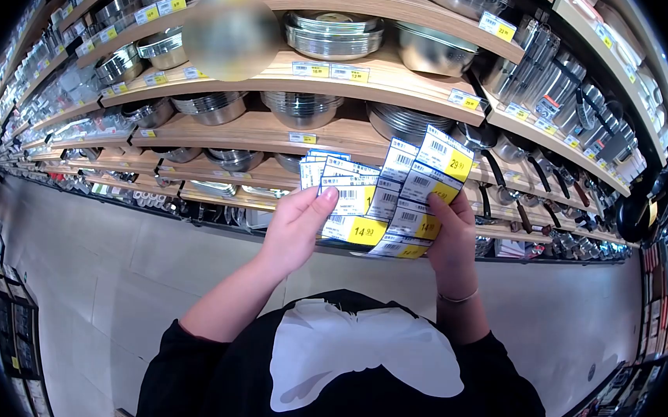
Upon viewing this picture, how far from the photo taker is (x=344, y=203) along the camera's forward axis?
0.229m

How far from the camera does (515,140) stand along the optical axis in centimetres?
71.0

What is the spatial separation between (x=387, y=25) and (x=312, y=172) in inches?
19.44

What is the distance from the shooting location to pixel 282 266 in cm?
21.6

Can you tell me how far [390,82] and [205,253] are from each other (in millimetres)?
1239

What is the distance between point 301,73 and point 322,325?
1.575 ft

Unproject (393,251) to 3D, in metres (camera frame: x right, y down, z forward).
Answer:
(0.069, 0.049, 0.268)

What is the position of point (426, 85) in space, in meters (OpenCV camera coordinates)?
(0.211, -0.281, 0.467)

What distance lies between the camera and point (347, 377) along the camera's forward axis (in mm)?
166

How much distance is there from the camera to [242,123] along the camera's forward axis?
727mm

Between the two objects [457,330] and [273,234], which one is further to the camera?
[457,330]

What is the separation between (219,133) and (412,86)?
0.621m

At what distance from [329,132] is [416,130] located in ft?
0.849

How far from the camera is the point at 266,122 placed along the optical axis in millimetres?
720

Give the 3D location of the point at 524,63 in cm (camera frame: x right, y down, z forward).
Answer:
(45.8, -35.0, 35.6)

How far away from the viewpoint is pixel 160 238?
126.8cm

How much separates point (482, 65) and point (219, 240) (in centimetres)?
142.3

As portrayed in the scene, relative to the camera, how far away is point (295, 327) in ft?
0.695

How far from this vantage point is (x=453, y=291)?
0.256 meters
